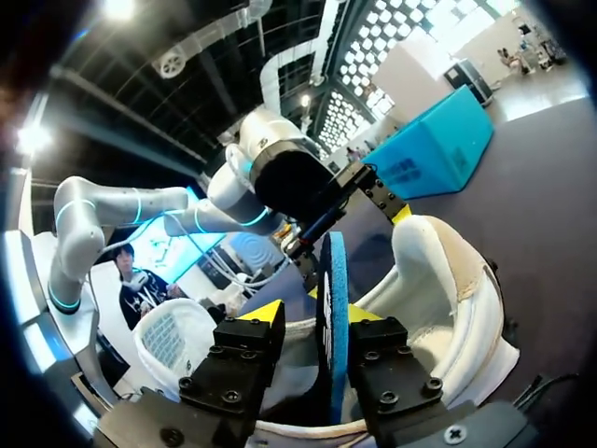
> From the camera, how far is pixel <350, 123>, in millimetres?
6676 millimetres.
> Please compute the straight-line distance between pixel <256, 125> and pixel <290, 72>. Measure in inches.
266.2 inches.
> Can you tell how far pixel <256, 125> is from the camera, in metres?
0.287 metres.
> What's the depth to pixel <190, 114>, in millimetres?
4096 millimetres.
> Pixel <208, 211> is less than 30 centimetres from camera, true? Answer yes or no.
No.
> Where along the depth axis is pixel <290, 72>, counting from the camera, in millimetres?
4868 millimetres.
